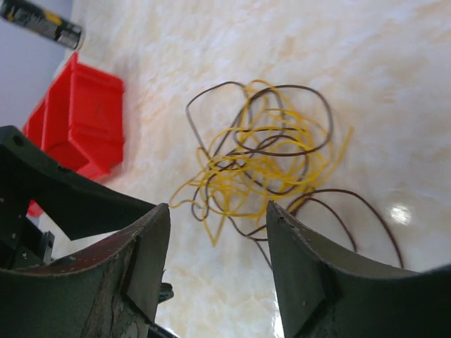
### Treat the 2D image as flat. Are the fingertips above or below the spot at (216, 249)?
above

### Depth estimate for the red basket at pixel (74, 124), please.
358 millimeters

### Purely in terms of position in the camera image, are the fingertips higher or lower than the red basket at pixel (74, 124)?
lower

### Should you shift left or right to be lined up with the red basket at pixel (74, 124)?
left

